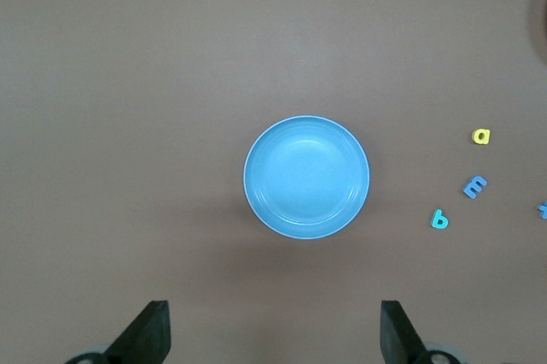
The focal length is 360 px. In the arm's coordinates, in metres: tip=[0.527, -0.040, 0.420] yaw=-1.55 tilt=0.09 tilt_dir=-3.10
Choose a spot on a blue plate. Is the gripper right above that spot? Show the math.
Blue plate: at (307, 173)
Going straight down, the gripper lands at: (292, 165)
Gap right in the image ≈ 0.025 m
Gap up in the image ≈ -0.013 m
Image right, in the arm's axes = (cos(yaw), sin(yaw)) = (cos(-1.55), sin(-1.55)) = (0.021, -1.000)
Image up, in the arm's axes = (-sin(yaw), cos(yaw)) = (1.000, 0.021)
Move = gap right · image right + gap up · image up = 0.025 · (0.021, -1.000) + (-0.013) · (1.000, 0.021) = (-0.012, -0.025) m
New position = tip + move = (0.527, -0.040) + (-0.012, -0.025) = (0.515, -0.065) m
Length of the move = √((-0.012)² + (-0.025)²) = 0.028 m
Lined up (within 0.02 m)? 0.028 ≥ 0.02, so no
